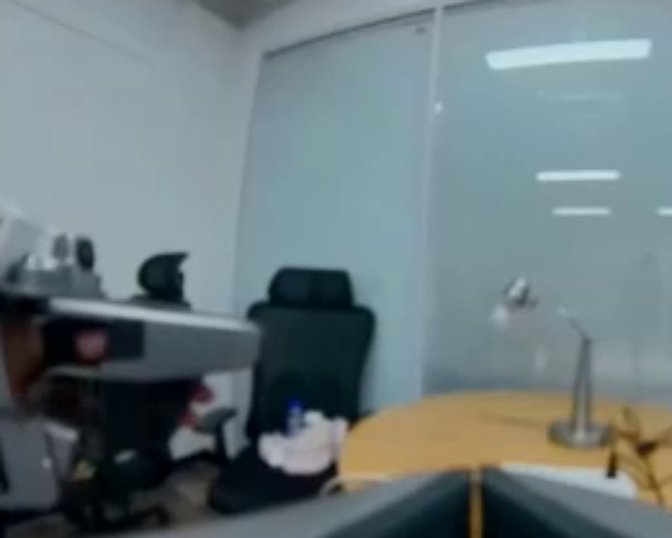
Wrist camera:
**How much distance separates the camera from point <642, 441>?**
59.2 cm.

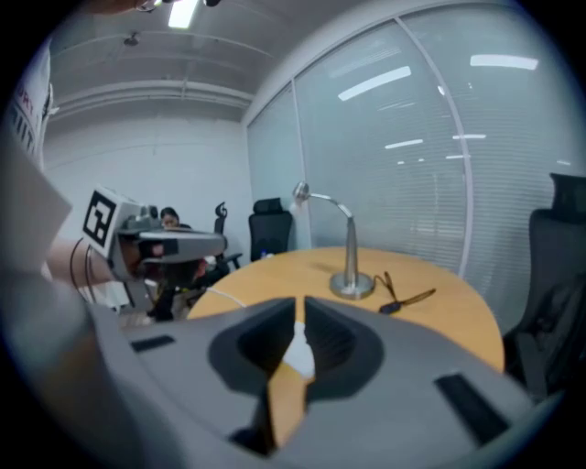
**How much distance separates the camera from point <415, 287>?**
36.8 cm.

